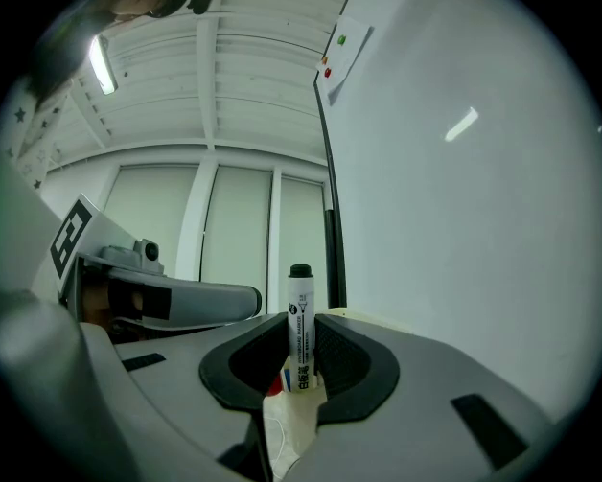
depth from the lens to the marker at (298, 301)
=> 9.5 centimeters.
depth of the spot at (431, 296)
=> 8.9 centimeters.
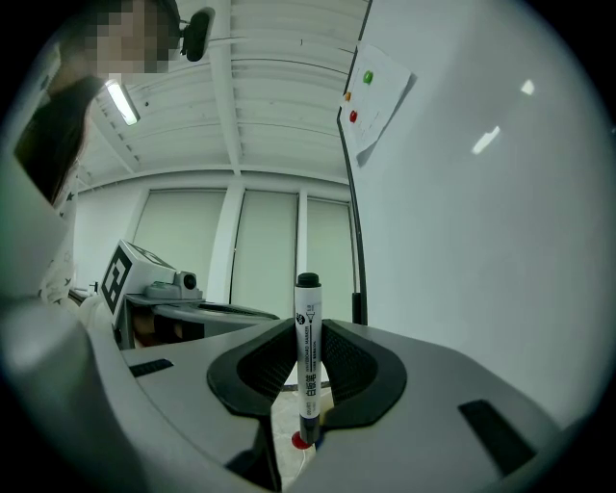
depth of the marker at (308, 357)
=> 8.5 centimeters.
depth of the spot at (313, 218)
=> 194.7 centimeters.
